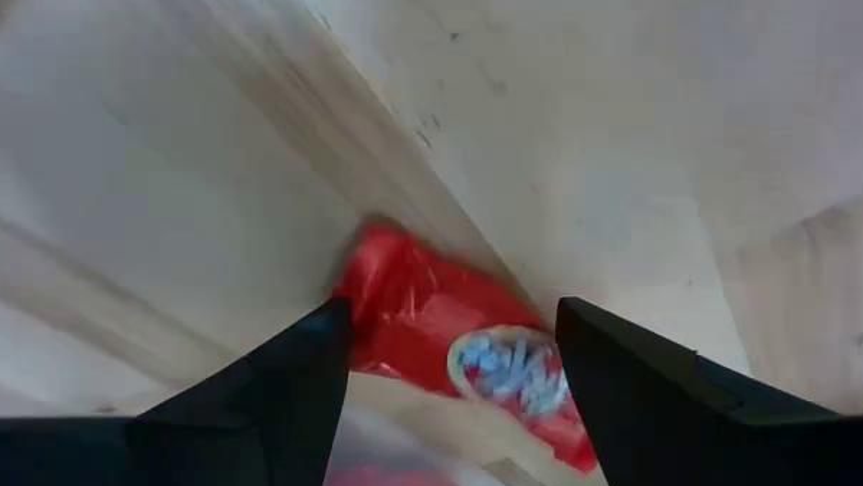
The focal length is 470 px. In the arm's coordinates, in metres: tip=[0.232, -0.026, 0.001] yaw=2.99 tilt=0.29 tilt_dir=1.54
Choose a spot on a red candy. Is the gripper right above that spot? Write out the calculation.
Red candy: at (459, 352)
Where the gripper would land: (467, 322)
Offset right in the image: about -0.002 m
Offset up in the image: about -0.007 m
Image right, in the arm's axes = (cos(yaw), sin(yaw)) = (cos(2.99), sin(2.99)) = (-0.989, 0.151)
Image up, in the arm's axes = (-sin(yaw), cos(yaw)) = (-0.151, -0.989)
Move = offset right * image right + offset up * image up = -0.002 * (-0.989, 0.151) + (-0.007) * (-0.151, -0.989) = (0.003, 0.007) m
Target = tip + move = (0.232, -0.026) + (0.003, 0.007) = (0.235, -0.019) m
Distance to move = sqrt(0.003^2 + 0.007^2) = 0.008 m
Lined up (within 0.02 m)? 0.008 < 0.02, so yes
